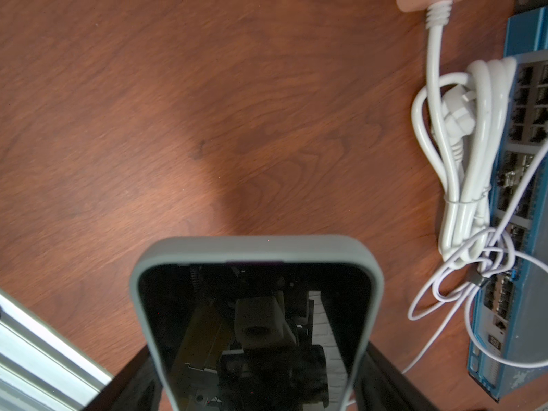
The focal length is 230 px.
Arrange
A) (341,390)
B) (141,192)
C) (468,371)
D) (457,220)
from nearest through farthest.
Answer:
(341,390) < (141,192) < (457,220) < (468,371)

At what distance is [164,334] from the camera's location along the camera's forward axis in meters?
0.076

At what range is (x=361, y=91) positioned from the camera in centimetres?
17.6

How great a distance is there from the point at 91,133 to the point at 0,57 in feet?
0.160

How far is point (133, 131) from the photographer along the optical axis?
0.465ft

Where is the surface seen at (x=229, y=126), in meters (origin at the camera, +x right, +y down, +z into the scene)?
(-0.031, -0.050, 0.157)

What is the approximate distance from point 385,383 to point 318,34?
0.175 meters

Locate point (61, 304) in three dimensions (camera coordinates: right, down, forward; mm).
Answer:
(-164, 71, 165)

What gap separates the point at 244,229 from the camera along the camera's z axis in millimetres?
187

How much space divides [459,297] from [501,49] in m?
0.240

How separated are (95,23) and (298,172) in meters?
0.147

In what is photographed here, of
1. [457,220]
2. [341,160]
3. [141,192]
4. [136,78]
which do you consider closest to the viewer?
[136,78]

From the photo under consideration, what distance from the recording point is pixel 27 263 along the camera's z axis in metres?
0.149

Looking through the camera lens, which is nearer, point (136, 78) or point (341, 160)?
point (136, 78)

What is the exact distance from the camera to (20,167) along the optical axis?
0.131 metres

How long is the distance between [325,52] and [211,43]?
0.075 metres

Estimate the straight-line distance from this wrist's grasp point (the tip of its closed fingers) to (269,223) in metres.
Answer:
0.105

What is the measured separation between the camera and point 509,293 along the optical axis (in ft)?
0.885

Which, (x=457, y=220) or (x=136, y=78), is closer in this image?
(x=136, y=78)

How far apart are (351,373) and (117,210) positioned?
0.164m

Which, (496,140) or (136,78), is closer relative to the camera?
(136,78)

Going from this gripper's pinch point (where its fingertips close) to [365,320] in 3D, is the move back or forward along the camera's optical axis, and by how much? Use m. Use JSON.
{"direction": "back", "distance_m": 0.018}

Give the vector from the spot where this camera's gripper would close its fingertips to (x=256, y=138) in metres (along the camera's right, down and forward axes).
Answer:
(-0.007, -0.098, 0.071)

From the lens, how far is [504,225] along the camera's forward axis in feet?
0.737

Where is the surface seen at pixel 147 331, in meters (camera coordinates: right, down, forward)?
(-0.042, 0.039, 0.073)

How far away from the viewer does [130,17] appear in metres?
0.124

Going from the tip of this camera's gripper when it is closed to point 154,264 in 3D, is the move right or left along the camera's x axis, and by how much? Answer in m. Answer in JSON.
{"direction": "left", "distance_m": 0.028}
